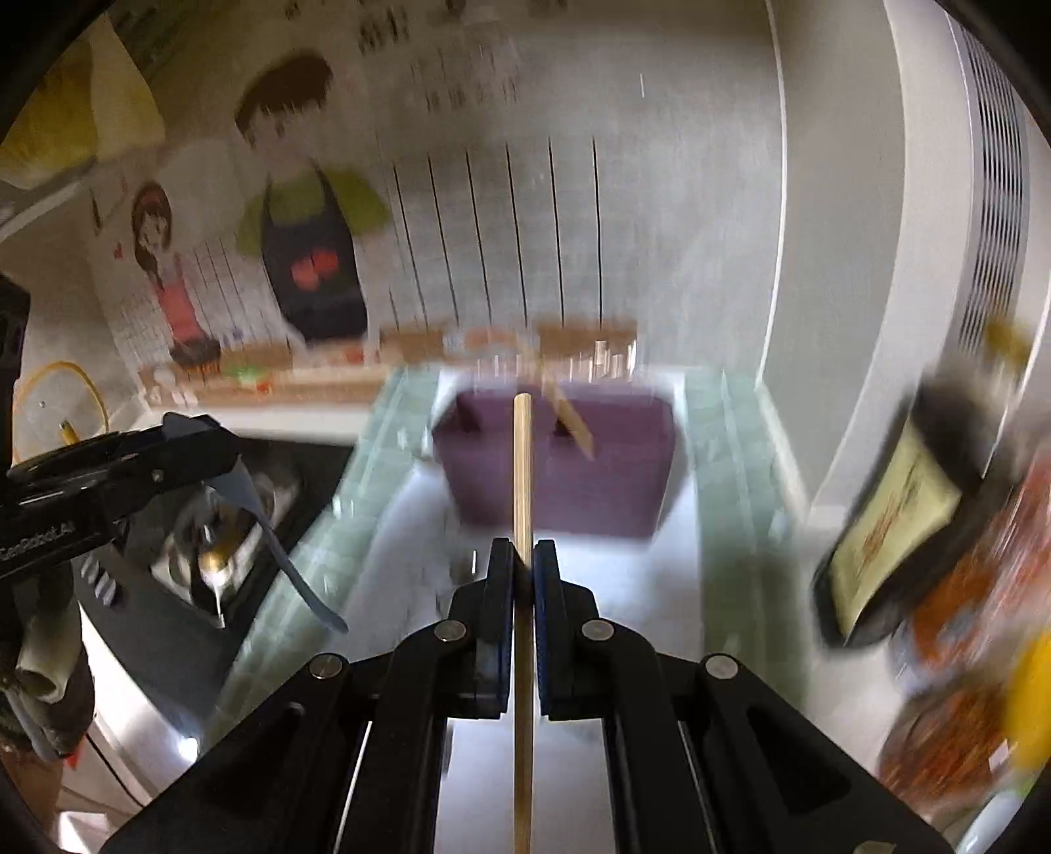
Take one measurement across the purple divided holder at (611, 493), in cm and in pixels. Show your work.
Real size ≈ 17.7 cm
Opposite edges: (434, 447), (670, 465)
Size in pixels = √((670 - 434)² + (465 - 447)²) = 237 px
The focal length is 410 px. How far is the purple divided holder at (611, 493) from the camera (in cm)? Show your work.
Distance from the camera = focal length · real size / size in pixels = 410 · 17.7 / 237 = 30.6 cm
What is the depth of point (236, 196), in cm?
35.7
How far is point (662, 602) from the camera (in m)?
0.285
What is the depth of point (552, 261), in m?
0.373
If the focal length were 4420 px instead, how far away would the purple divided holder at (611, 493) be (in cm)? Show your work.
Distance from the camera = focal length · real size / size in pixels = 4420 · 17.7 / 237 = 330.1 cm
